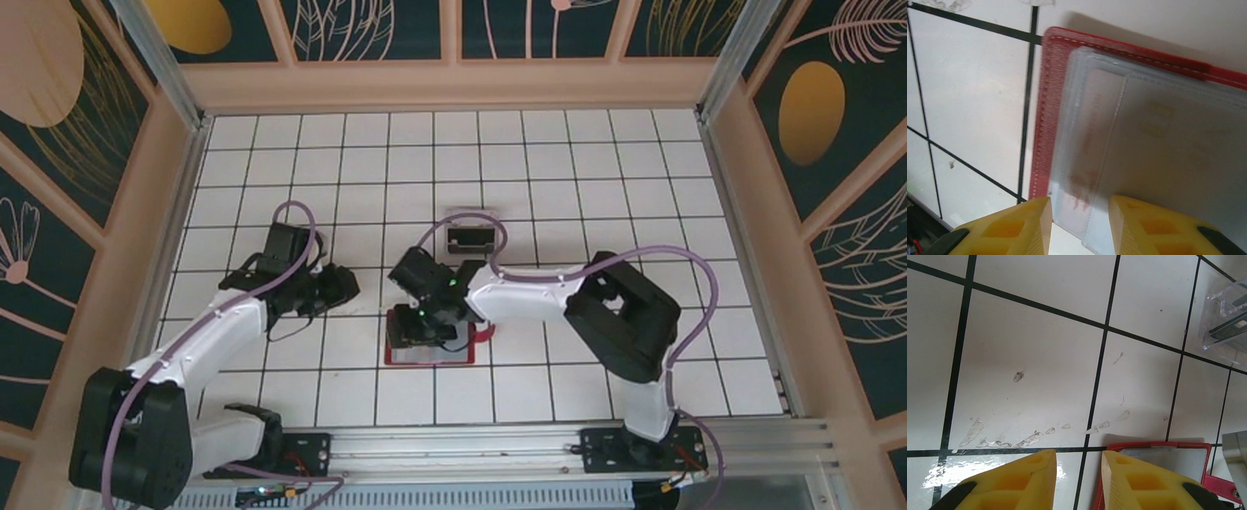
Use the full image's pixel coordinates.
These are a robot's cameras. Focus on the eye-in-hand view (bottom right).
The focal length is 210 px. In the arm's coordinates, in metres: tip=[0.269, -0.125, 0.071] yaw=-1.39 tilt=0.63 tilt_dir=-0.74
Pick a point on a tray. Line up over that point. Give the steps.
Tray: at (1226, 313)
Going straight down, the gripper lands at: (1034, 425)
Error right in the picture ≈ 0.192 m
Error up in the picture ≈ 0.094 m
Picture right, in the arm's axes = (cos(yaw), sin(yaw)) = (cos(-1.39), sin(-1.39)) = (0.180, -0.984)
Picture up, in the arm's axes = (-sin(yaw), cos(yaw)) = (0.984, 0.180)
Move = error right · picture right + error up · picture up = 0.192 · (0.180, -0.984) + 0.094 · (0.984, 0.180) = (0.127, -0.172) m
Goal = tip + move = (0.269, -0.125) + (0.127, -0.172) = (0.396, -0.297) m
Length of the move = √(0.127² + (-0.172)²) = 0.214 m
Already lined up (within 0.02 m)? 0.214 ≥ 0.02, so no
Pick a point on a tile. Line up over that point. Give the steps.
Tile: at (1029, 438)
Going straight down, the gripper lands at: (1034, 425)
Error right in the picture ≈ -0.003 m
Error up in the picture ≈ -0.010 m
Picture right, in the arm's axes = (cos(yaw), sin(yaw)) = (cos(-1.39), sin(-1.39)) = (0.180, -0.984)
Picture up, in the arm's axes = (-sin(yaw), cos(yaw)) = (0.984, 0.180)
Move = error right · picture right + error up · picture up = -0.003 · (0.180, -0.984) + (-0.010) · (0.984, 0.180) = (-0.010, 0.001) m
Goal = tip + move = (0.269, -0.125) + (-0.010, 0.001) = (0.259, -0.124) m
Length of the move = √((-0.010)² + 0.001²) = 0.010 m
Already lined up (within 0.02 m)? 0.010 < 0.02, so yes
